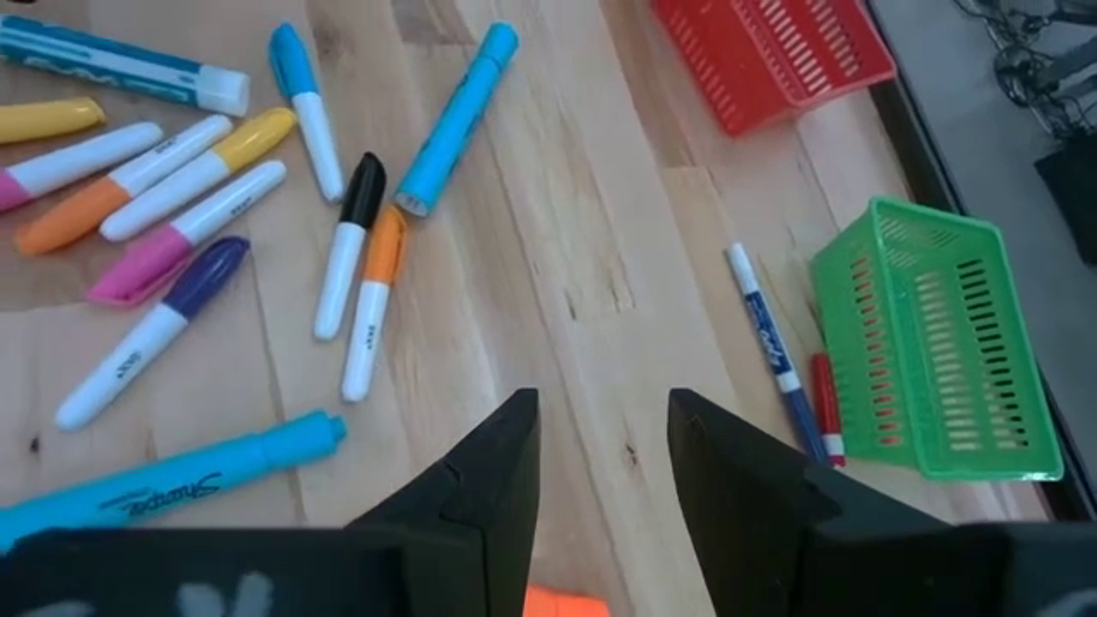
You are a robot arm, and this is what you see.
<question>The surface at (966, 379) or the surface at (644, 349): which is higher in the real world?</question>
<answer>the surface at (966, 379)</answer>
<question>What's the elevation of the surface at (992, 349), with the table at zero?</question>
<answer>about 1.6 in</answer>
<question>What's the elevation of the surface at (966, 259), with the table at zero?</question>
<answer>about 1.5 in</answer>
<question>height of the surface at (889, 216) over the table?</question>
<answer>about 1.9 in</answer>
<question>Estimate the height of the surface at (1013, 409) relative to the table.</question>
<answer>about 1.7 in</answer>
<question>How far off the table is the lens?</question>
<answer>about 9.7 in</answer>
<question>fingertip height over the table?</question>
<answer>about 5.8 in</answer>
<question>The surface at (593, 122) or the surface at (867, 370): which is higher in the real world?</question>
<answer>the surface at (867, 370)</answer>
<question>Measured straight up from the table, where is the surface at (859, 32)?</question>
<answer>about 2.0 in</answer>
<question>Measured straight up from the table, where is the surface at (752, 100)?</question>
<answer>about 1.3 in</answer>
